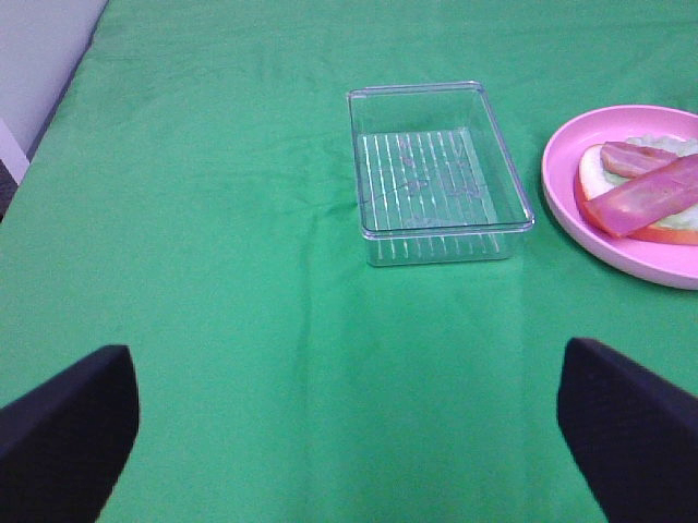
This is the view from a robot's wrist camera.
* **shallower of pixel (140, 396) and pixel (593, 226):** pixel (140, 396)
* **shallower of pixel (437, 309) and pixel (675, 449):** pixel (675, 449)
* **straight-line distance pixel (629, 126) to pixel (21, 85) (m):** 0.624
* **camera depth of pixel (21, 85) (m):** 0.574
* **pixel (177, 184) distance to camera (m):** 0.519
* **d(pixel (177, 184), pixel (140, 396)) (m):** 0.215
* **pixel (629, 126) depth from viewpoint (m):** 0.532
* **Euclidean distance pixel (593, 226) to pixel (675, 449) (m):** 0.417
